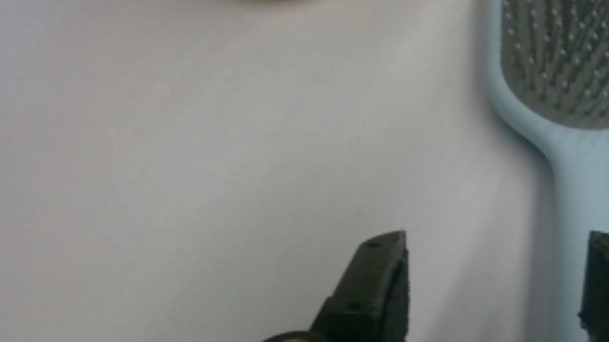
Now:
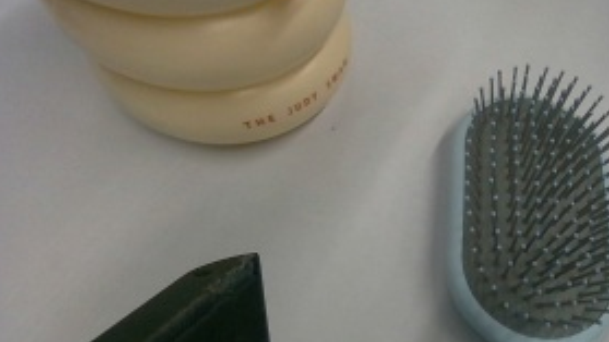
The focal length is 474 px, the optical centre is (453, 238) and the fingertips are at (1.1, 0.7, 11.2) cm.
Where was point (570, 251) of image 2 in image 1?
out of view
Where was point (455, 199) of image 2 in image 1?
[493, 16]
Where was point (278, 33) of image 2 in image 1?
out of view
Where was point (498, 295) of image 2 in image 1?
[538, 88]
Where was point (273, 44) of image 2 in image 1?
out of view
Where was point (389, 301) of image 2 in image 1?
[432, 119]
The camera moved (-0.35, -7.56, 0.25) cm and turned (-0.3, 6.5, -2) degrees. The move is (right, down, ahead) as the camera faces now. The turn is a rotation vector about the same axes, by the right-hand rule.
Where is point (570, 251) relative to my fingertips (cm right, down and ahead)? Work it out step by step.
Match in image 1: out of view, so can't triangulate
Estimated depth ≈ 18.6 cm
Right of the camera = (x − centre x) × depth ÷ focal length = (570 − 453) × 18.6 ÷ 474 = 4.6 cm
Down from the camera = (y − centre y) × depth ÷ focal length = (251 − 238) × 18.6 ÷ 474 = 0.5 cm
From the fingertips = (right, down, depth) − fingertips = (4.6, 0.5, 18.6) − (1.1, 0.7, 11.2) = (3.5, -0.2, 7.4) cm
Between the fingers? no
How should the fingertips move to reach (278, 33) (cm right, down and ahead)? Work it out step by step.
Match in image 1: out of view, so can't triangulate
Estimated depth ≈ 15.5 cm
Right of the camera = (x − centre x) × depth ÷ focal length = (278 − 453) × 15.5 ÷ 474 = -5.7 cm
Down from the camera = (y − centre y) × depth ÷ focal length = (33 − 238) × 15.5 ÷ 474 = -6.7 cm
From the fingertips = (right, down, depth) − fingertips = (-5.7, -6.7, 15.5) − (1.1, 0.7, 11.2) = (-6.8, -7.4, 4.3) cm
Between the fingers? no
